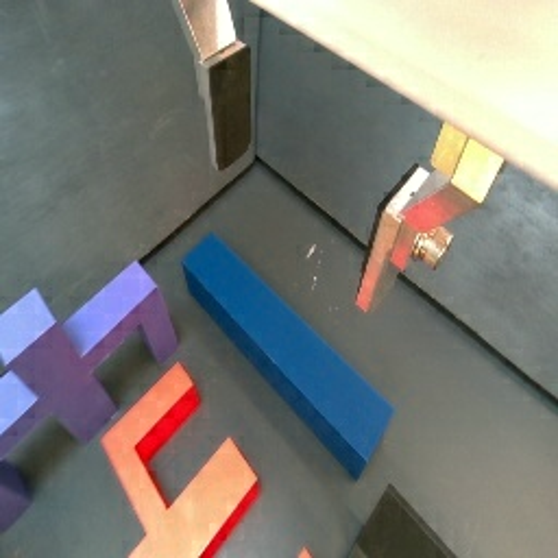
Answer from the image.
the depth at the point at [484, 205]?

29.2 cm

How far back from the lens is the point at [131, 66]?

33.7 cm

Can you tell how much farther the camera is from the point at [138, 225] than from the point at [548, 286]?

8.0 cm

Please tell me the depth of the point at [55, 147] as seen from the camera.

30.4 cm

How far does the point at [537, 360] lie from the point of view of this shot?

27.7 cm

